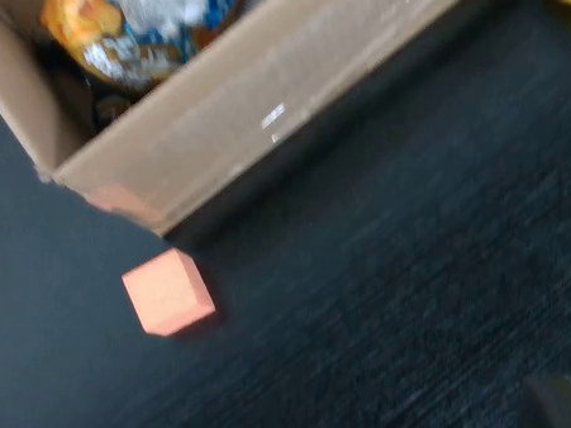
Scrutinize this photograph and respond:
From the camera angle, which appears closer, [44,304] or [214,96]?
[214,96]

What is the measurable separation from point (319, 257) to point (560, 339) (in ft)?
0.47

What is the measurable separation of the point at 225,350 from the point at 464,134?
0.19 meters

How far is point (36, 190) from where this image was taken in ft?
1.65

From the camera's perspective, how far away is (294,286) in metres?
0.46

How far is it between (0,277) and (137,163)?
0.18m

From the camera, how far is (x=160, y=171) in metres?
0.39

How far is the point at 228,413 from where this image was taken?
44.7 cm

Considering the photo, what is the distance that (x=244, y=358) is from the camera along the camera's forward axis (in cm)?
45.2

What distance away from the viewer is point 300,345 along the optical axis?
44.8 cm

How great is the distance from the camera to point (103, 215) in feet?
1.61

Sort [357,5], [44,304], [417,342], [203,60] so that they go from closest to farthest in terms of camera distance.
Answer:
[203,60] → [357,5] → [417,342] → [44,304]

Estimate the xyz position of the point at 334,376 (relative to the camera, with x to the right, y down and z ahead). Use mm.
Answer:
(29, 94, 440)

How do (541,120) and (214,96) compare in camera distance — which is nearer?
(214,96)

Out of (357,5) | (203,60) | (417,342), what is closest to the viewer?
(203,60)

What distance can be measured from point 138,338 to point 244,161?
0.13 m

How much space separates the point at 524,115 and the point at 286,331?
0.621 feet

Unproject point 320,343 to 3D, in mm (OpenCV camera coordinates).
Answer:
(21, 76, 446)

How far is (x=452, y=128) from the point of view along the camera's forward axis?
461 mm

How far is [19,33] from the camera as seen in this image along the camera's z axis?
1.681 feet

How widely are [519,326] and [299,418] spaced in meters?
0.14

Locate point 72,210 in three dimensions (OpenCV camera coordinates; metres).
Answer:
(-0.138, -0.002, 0.495)
